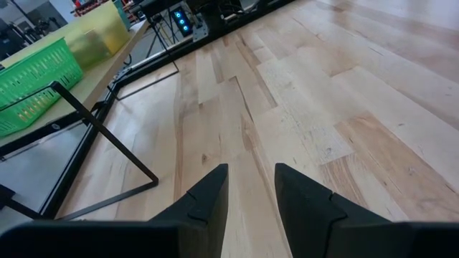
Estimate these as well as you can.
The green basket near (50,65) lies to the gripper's left.
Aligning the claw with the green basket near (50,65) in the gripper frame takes 22.3 cm to the left and 3.6 cm up.
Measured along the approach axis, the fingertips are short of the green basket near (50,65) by 18.3 cm.
